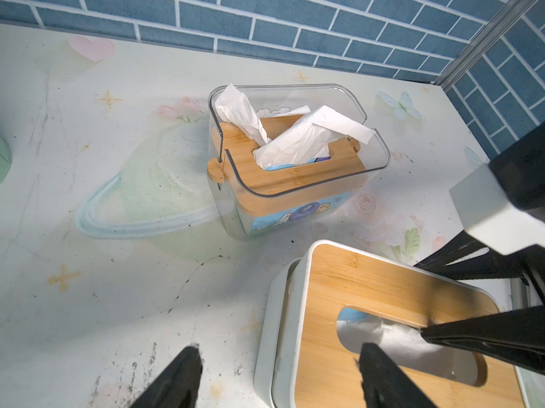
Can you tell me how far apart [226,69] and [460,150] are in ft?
1.800

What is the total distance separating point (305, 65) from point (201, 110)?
264 millimetres

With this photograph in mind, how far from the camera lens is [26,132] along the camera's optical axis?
0.271m

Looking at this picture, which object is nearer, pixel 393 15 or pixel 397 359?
pixel 397 359

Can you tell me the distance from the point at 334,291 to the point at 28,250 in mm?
281

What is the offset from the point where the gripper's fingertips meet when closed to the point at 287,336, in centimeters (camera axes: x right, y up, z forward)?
(0.8, -3.1, 6.4)

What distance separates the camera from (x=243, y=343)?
0.231 m

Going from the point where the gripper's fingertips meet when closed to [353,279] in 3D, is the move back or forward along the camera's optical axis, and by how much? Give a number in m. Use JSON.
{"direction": "forward", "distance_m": 0.078}

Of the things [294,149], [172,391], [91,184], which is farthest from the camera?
[91,184]

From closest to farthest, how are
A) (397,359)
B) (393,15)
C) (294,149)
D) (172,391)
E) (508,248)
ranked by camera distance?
(172,391), (508,248), (397,359), (294,149), (393,15)

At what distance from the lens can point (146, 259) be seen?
0.800ft

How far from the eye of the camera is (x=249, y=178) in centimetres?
23.1

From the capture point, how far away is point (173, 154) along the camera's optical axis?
30.9 centimetres

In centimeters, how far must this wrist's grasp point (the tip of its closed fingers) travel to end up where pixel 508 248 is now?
11.0

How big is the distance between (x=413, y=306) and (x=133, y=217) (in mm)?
285

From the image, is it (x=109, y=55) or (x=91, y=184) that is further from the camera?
(x=109, y=55)

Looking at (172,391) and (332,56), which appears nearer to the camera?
(172,391)

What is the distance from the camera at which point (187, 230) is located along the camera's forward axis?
0.882 ft

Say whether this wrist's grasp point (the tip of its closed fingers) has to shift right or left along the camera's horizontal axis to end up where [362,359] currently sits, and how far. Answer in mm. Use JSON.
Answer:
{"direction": "right", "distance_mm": 32}

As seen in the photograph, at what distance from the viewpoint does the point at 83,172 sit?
0.268 metres

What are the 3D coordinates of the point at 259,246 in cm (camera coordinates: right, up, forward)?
(-1.6, -5.1, 28.3)

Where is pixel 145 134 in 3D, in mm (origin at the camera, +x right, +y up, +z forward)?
(-165, 84, 312)

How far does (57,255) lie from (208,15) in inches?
15.91

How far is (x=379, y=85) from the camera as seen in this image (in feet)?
1.818

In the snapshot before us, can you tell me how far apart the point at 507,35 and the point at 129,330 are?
0.924m

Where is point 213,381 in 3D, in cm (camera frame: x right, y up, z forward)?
(-5.6, -15.8, 21.0)

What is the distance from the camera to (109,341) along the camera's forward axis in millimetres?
205
